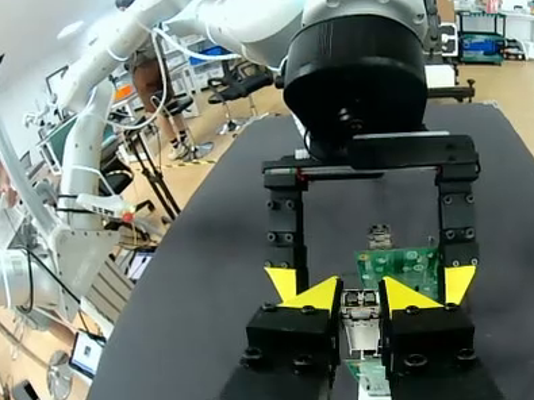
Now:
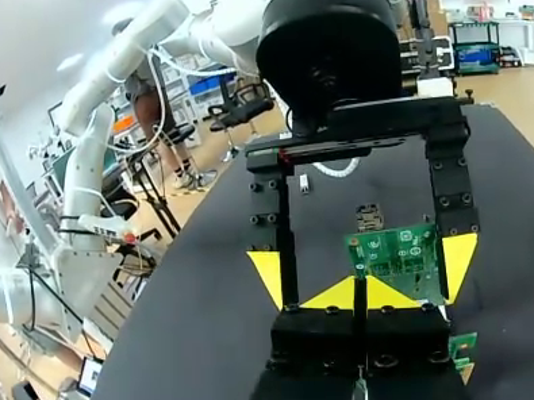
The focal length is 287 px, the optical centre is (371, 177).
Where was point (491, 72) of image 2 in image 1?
[494, 63]
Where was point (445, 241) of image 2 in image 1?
[447, 270]
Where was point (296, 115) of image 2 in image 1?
[314, 137]
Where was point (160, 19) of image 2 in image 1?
out of view
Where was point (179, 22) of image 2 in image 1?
[186, 2]
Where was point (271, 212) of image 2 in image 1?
[288, 231]
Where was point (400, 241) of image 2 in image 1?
[406, 259]
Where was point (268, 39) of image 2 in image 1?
[298, 81]
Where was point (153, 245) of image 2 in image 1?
[146, 217]
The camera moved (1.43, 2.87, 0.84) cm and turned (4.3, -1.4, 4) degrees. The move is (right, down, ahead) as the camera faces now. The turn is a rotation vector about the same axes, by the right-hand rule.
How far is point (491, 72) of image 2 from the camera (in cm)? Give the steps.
Match in image 1: (494, 63)
Lens distortion: too large to triangulate
Depth by eye ≈ 342.8 cm
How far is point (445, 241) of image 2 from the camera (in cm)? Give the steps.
Match in image 1: (447, 270)
Lens distortion: too large to triangulate
Depth by eye ≈ 14.2 cm
